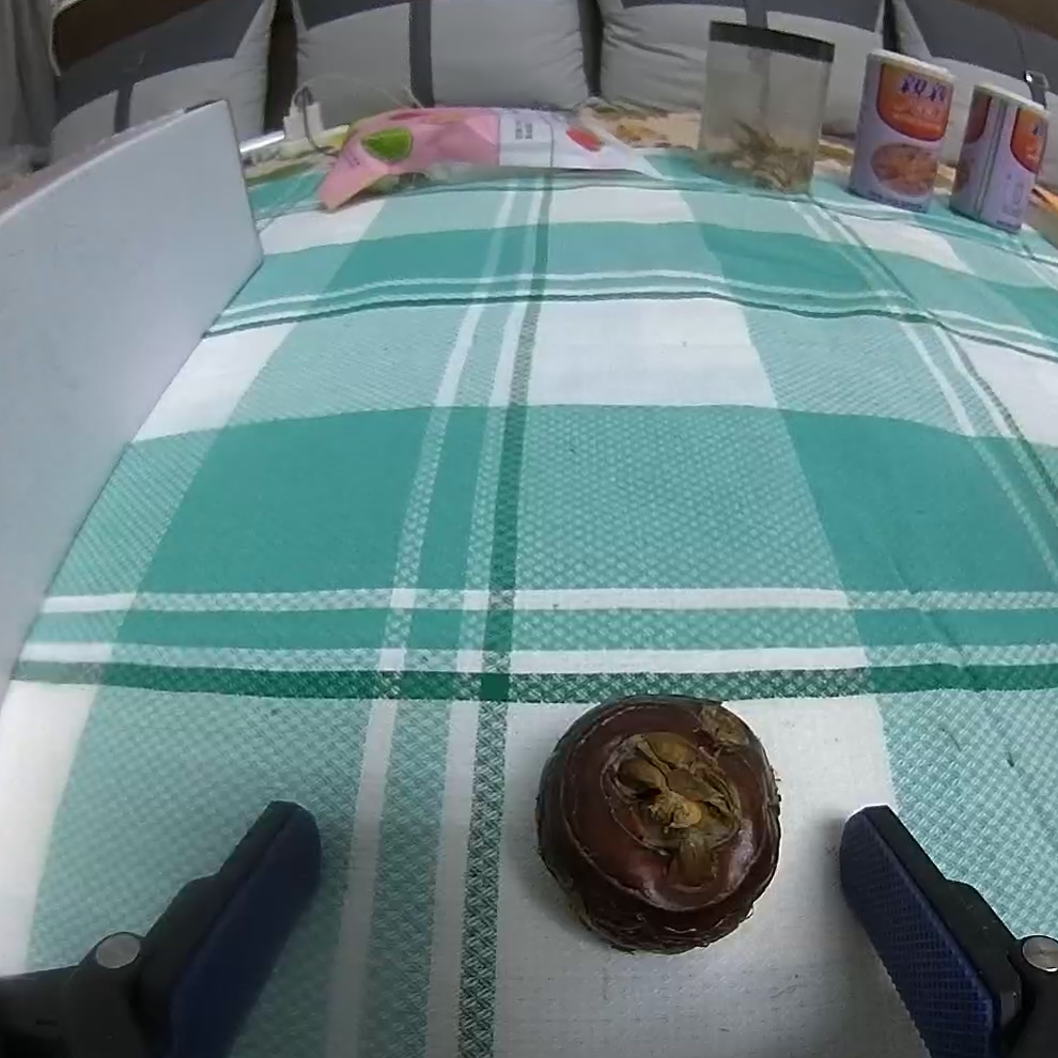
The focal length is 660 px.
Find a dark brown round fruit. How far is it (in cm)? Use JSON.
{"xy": [658, 826], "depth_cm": 9.2}
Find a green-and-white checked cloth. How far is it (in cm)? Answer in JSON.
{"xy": [637, 372], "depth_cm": 20.0}
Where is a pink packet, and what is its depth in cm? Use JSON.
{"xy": [423, 142], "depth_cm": 32.2}
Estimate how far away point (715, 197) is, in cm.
32.9
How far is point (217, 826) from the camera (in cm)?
11.2
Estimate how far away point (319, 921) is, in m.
0.103
